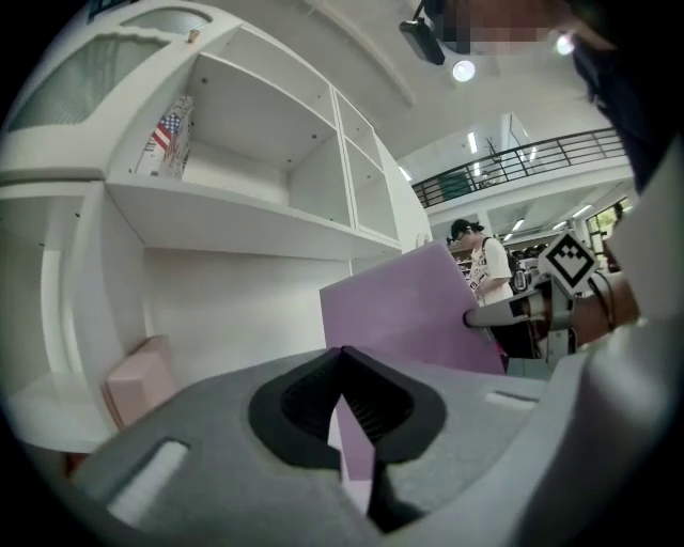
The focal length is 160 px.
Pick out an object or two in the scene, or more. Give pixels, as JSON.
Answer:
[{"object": "pale pink flat block", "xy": [140, 379]}]

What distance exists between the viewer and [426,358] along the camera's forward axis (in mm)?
202

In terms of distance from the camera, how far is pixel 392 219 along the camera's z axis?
0.57 meters

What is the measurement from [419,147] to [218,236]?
202.69 inches

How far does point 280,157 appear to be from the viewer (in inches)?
17.31

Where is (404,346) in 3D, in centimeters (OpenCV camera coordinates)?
(9.5, 11.3, 22.0)

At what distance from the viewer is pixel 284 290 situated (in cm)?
49.1

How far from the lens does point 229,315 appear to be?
359 millimetres

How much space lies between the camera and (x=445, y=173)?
3.38 meters

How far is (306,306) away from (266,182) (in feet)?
1.42

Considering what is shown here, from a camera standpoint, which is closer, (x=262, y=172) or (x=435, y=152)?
(x=262, y=172)

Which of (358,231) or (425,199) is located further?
(425,199)

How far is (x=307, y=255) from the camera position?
514 mm

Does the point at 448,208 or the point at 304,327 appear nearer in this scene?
the point at 304,327

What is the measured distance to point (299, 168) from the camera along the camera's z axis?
0.47 meters

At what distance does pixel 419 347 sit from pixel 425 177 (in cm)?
511.3

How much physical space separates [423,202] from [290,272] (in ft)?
14.52

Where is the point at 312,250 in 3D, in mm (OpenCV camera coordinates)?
(-80, -60, 451)
